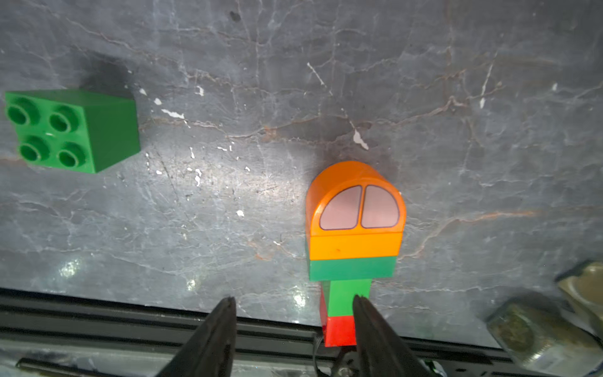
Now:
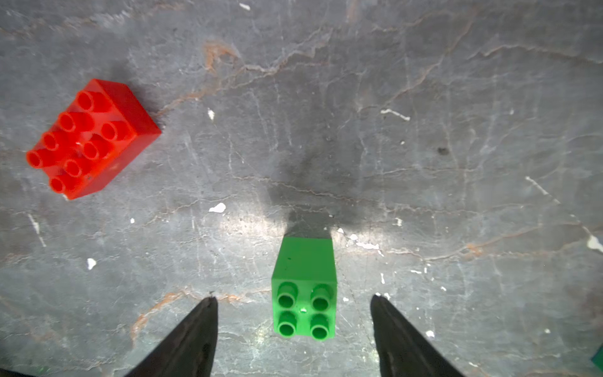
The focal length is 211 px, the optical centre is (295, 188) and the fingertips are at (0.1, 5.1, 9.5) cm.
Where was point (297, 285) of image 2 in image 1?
[38, 104]
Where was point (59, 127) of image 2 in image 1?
out of view
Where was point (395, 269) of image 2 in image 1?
[203, 143]
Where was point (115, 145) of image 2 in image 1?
out of view
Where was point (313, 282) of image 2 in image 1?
[56, 104]
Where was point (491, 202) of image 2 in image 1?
[280, 84]
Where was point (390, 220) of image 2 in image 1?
[192, 87]
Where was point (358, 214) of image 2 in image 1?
[159, 75]
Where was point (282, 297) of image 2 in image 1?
[11, 109]
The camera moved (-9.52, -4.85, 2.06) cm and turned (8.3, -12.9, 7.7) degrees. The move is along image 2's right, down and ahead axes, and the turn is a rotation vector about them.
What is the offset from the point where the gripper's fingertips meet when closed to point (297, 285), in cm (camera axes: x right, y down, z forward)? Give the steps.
Same point in image 1: (38, 104)
Lens distortion: small
Without the rotation = (38, 104) rotated by (-8.3, 12.9, -7.7) degrees = (132, 175)
Parallax in x = 132 - 297 = -165 px
Pixels from centre = 132 - 295 = -163 px
Depth = (focal length * move right - pixels from centre * move ahead) / parallax = (211 * (-9.52) - (-163) * 2.06) / (-165) = (-2008.72 - (-335.78)) / (-165) = -1672.94 / (-165) = 10.1 cm
Right of the camera ~ 0.1 cm
Down from the camera ~ 4.3 cm
Offset = (right, down, depth) - fingertips = (0.1, 4.3, 10.1) - (0.1, 5.1, 9.5) = (0.0, -0.8, 0.6) cm
Between the fingers? maybe
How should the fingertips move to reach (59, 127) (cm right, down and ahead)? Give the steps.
Same point in image 1: out of view, so can't triangulate
Estimated depth ~ 11.3 cm
Right of the camera ~ -12.7 cm
Down from the camera ~ -3.1 cm
Offset = (right, down, depth) - fingertips = (-12.7, -3.1, 11.3) - (0.1, 5.1, 9.5) = (-12.8, -8.2, 1.8) cm
Between the fingers? no
